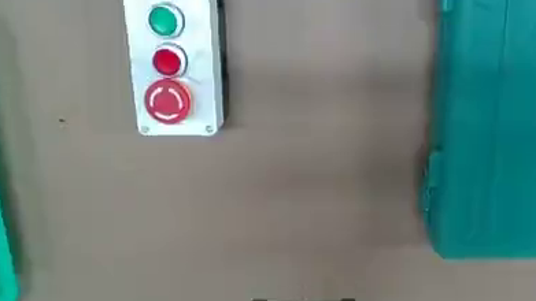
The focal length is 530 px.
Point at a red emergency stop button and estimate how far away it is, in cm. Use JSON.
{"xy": [166, 100], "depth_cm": 44.2}
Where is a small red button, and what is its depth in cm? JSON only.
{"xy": [170, 60], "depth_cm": 44.0}
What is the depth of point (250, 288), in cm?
60.5
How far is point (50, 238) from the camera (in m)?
0.58
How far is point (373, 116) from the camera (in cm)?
53.8
